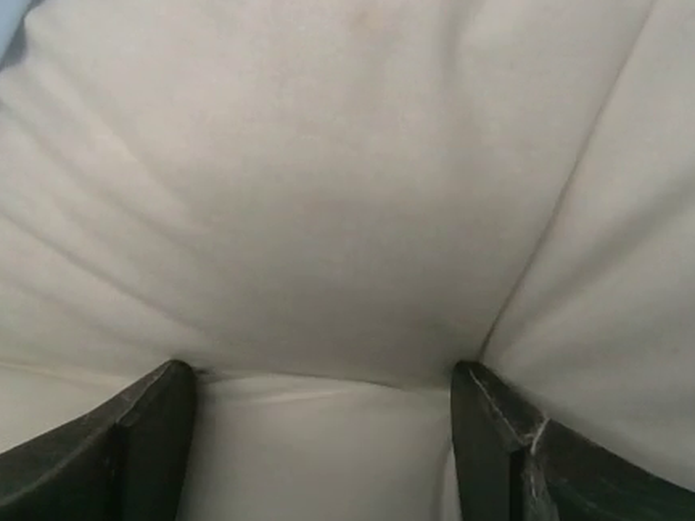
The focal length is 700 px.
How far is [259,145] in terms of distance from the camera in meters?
0.13

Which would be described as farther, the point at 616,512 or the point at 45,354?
the point at 45,354

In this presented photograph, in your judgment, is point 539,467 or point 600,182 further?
point 600,182

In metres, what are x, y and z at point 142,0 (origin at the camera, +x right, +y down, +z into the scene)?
(-0.042, -0.053, 0.144)

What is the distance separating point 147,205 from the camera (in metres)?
0.13

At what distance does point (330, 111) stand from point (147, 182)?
38 millimetres

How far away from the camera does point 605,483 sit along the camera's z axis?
8.0 cm

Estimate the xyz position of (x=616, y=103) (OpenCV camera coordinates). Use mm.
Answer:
(48, -28, 124)

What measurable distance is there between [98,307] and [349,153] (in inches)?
2.32

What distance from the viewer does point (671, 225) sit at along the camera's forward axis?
0.390 feet

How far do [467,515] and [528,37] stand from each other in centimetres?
8.5

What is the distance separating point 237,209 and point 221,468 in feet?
0.17

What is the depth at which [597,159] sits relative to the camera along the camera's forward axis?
124 millimetres

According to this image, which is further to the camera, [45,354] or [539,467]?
[45,354]

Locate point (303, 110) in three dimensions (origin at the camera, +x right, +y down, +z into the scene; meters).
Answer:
(-0.008, -0.027, 0.130)

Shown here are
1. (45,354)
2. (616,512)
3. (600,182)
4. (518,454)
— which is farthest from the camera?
(45,354)

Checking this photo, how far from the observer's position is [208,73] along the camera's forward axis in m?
0.14

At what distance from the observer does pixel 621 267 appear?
4.77 inches

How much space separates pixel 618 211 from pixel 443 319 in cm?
3.6

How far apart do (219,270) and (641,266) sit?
76 mm

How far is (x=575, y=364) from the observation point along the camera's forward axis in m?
0.12

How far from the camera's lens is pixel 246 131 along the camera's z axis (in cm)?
13.1

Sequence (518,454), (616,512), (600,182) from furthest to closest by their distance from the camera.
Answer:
(600,182) > (518,454) > (616,512)
